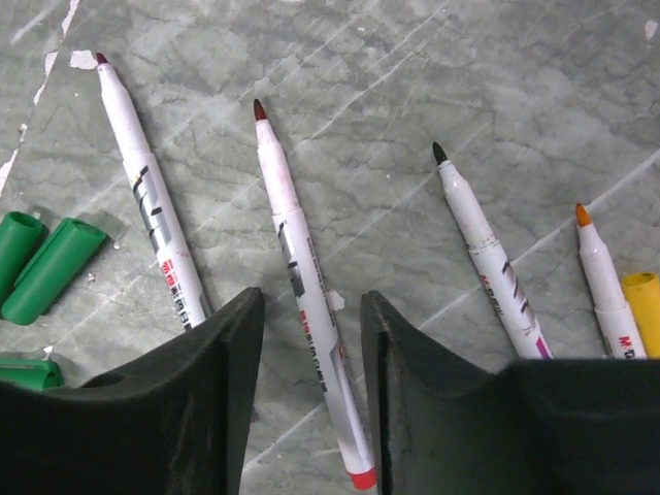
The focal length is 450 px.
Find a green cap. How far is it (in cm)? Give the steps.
Location: (75, 239)
Edges: (8, 320), (88, 224)
Apparent size = sqrt((88 - 8)^2 + (320 - 224)^2) = 125 px
Real size: about 4.2 cm
Distance from the camera = focal length * real size / apparent size = 450 * 4.2 / 125 = 15.1 cm
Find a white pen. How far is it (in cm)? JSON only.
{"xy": [139, 162], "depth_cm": 14.0}
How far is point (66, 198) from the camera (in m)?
0.15
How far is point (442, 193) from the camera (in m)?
0.15
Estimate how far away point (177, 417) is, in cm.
6.8
